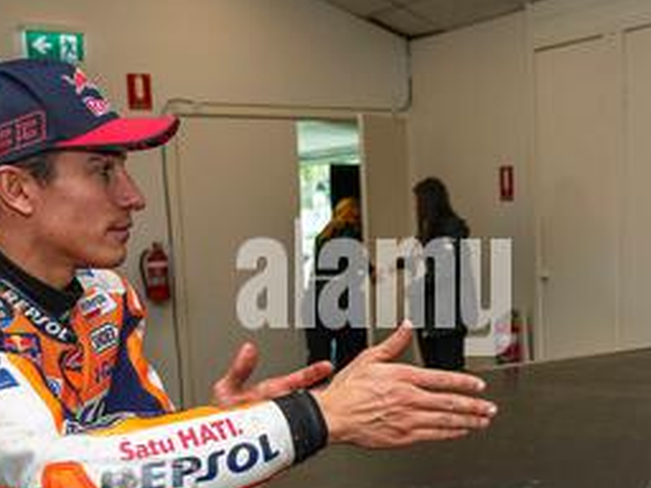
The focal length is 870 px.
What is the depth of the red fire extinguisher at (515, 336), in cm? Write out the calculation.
Edges: (519, 309), (500, 364)
Physical size ≈ 32.3 cm
Size in pixels = √((519 − 500)² + (364 − 309)²) = 58 px
Distance = focal length × physical size / size in pixels = 870 × 32.3 / 58 = 484.5 cm
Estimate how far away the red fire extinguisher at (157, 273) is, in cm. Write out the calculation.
Edges: (152, 242), (159, 304)
Physical size ≈ 31.3 cm
Size in pixels = √((159 − 152)² + (304 − 242)²) = 62 px
Distance = focal length × physical size / size in pixels = 870 × 31.3 / 62 = 439.2 cm
